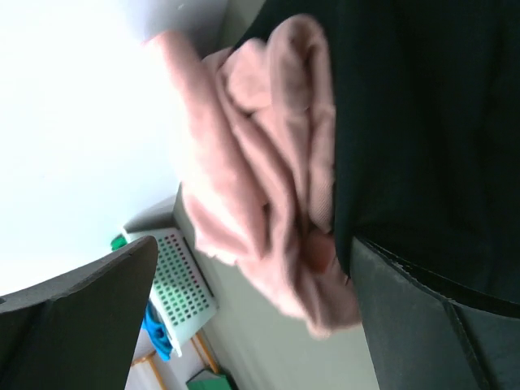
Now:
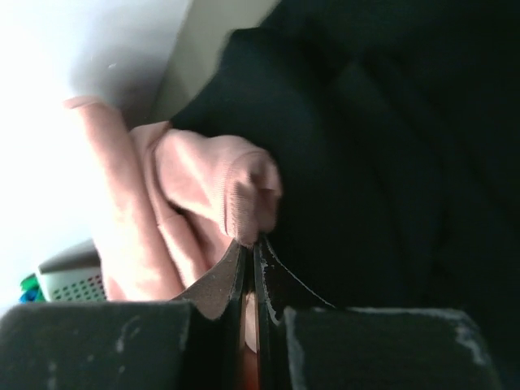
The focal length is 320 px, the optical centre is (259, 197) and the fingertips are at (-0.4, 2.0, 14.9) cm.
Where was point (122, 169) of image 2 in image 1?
[197, 85]
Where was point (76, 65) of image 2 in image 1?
[151, 10]
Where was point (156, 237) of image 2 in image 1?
[230, 140]
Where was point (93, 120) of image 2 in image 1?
[168, 46]
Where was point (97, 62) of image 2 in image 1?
[168, 5]
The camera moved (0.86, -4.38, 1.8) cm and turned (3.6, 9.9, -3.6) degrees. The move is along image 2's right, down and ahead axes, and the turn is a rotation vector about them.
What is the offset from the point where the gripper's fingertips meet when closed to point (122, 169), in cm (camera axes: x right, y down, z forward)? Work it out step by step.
Match in image 1: (197, 85)
Lens distortion: small
Without the rotation = (197, 85) rotated by (-3.6, -9.9, 3.6) degrees = (146, 97)
Parallax in y = 97 - 169 = -72 px
Pixels from centre = 97 - 197 = -100 px
Depth = (focal length * move down - pixels from centre * move ahead) / parallax = (320 * (-4.38) - (-100) * 1.8) / (-72) = (-1401.6 - (-180)) / (-72) = -1221.6 / (-72) = 17.0 cm
Right of the camera = (x - centre x) * depth / focal length = (122 - 259) * 17.0 / 320 = -7.3 cm
Down from the camera = (y - centre y) * depth / focal length = (169 - 197) * 17.0 / 320 = -1.5 cm
Offset = (right, down, depth) - fingertips = (-7.3, -1.5, 17.0) - (-0.4, 2.0, 14.9) = (-6.9, -3.5, 2.1) cm
If I closed now, would that point be between the fingertips? no
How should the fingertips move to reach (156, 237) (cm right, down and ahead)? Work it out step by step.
Match in image 1: (230, 140)
Lens distortion: small
Without the rotation = (230, 140) rotated by (-3.6, -9.9, 3.6) degrees = (177, 156)
Parallax in y = 156 - 237 = -81 px
Pixels from centre = 156 - 197 = -41 px
Depth = (focal length * move down - pixels from centre * move ahead) / parallax = (320 * (-4.38) - (-41) * 1.8) / (-81) = (-1401.6 - (-73.8)) / (-81) = -1327.8 / (-81) = 16.4 cm
Right of the camera = (x - centre x) * depth / focal length = (156 - 259) * 16.4 / 320 = -5.3 cm
Down from the camera = (y - centre y) * depth / focal length = (237 - 197) * 16.4 / 320 = 2.0 cm
Offset = (right, down, depth) - fingertips = (-5.3, 2.0, 16.4) - (-0.4, 2.0, 14.9) = (-4.9, 0.0, 1.5) cm
If I closed now, would that point be between the fingertips? maybe
